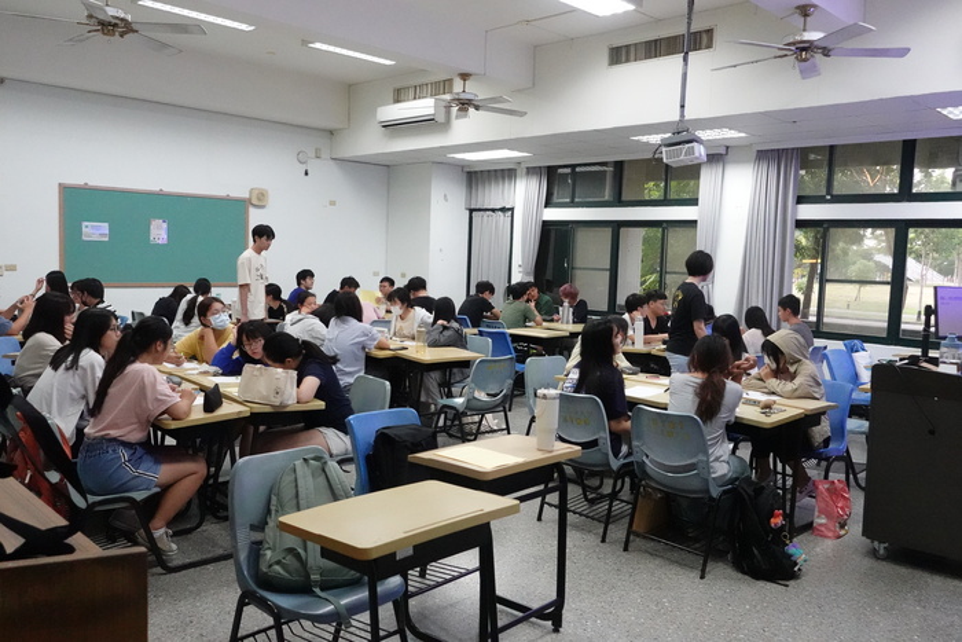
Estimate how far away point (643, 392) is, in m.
4.691
